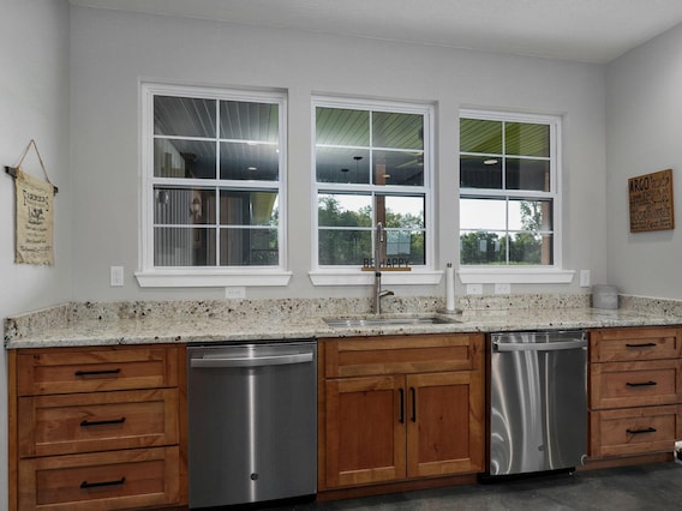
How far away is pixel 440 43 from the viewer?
317 cm

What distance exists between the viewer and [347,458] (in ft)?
7.83

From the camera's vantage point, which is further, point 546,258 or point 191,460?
point 546,258

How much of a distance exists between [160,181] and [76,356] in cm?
122

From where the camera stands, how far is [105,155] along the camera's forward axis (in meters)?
2.75

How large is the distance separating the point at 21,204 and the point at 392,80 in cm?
229

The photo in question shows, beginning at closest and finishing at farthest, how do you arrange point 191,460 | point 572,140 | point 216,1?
point 191,460 → point 216,1 → point 572,140

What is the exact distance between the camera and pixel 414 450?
96.8 inches

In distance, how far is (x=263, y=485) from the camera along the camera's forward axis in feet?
7.44

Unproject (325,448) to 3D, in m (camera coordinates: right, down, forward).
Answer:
(-0.08, 1.00, 2.36)

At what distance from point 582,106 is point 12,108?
3611 mm

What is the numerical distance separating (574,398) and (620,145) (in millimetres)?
1909

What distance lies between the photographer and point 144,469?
7.19 feet

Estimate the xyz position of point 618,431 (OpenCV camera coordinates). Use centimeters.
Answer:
(168, 106, 273)

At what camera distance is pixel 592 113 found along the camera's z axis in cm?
346

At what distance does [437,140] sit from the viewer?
3.21 m

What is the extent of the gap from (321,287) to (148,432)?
4.29 ft

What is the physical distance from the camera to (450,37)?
309 cm

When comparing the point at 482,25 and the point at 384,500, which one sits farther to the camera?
the point at 482,25

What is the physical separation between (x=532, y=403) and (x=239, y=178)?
7.40ft

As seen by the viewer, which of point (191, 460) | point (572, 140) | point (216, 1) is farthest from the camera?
point (572, 140)

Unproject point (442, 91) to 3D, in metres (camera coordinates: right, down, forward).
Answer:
(0.71, -1.15, 3.20)

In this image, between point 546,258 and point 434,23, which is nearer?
point 434,23
